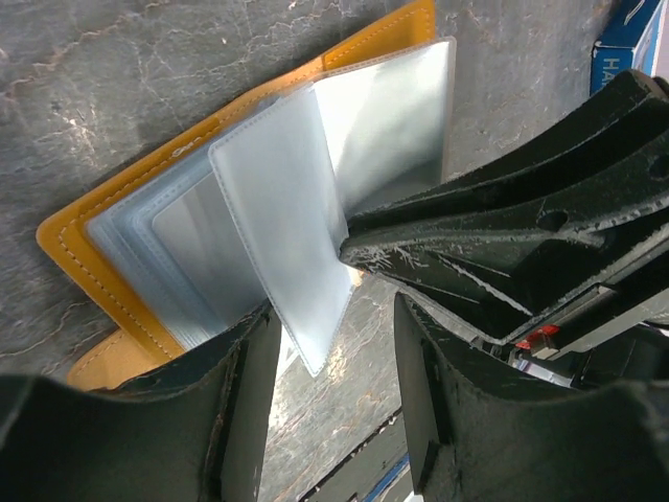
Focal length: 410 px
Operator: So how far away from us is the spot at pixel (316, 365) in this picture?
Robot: 162 mm
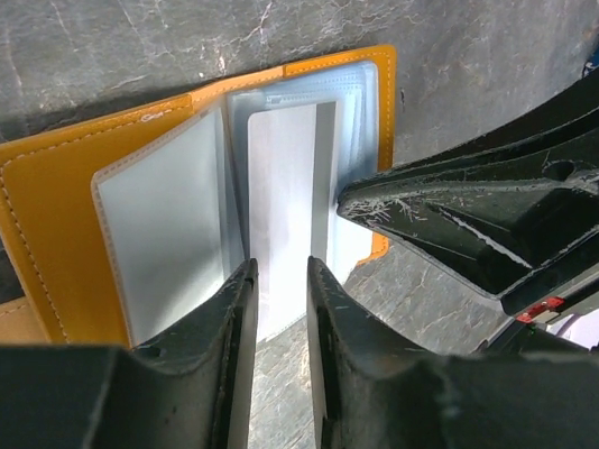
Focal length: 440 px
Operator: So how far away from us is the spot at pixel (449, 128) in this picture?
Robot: 261 mm
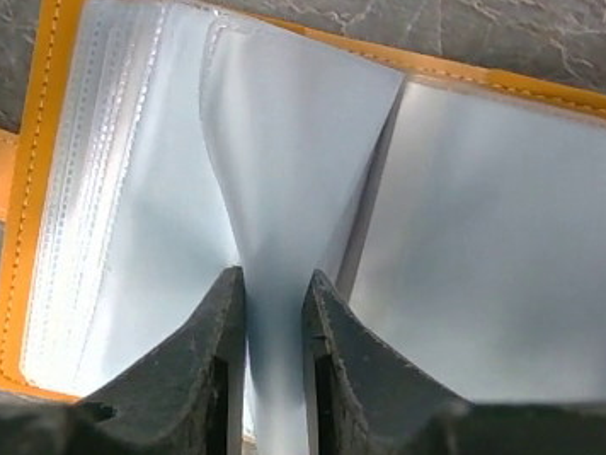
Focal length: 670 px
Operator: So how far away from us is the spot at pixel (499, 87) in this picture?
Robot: 150 mm
